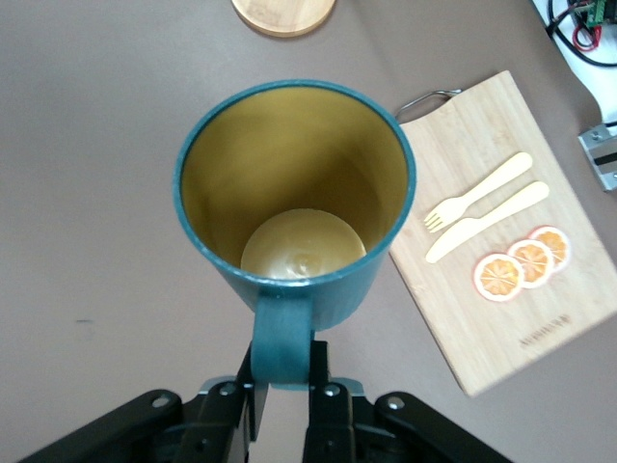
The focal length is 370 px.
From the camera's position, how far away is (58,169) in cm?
44.1

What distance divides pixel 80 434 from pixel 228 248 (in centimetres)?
9.5

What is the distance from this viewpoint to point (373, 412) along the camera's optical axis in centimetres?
11.3

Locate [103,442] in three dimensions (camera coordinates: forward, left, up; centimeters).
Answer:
(9.3, 5.2, -5.2)

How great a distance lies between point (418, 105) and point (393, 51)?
0.252 feet

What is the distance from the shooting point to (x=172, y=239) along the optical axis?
1.463ft

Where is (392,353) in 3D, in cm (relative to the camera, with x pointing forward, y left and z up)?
(45.6, -9.9, -14.4)

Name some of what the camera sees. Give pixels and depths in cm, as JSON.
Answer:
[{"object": "cup", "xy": [294, 193], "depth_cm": 19.7}]

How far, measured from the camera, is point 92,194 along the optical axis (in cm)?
44.2

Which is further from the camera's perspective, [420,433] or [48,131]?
[48,131]

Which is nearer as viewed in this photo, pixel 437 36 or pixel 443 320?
pixel 443 320

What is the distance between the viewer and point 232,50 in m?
0.46

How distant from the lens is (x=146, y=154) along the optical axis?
0.45 meters

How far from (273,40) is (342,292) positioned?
0.43m

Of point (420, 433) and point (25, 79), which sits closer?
point (420, 433)

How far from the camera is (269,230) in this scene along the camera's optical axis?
0.21 meters

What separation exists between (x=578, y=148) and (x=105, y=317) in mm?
629

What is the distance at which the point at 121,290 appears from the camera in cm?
43.9
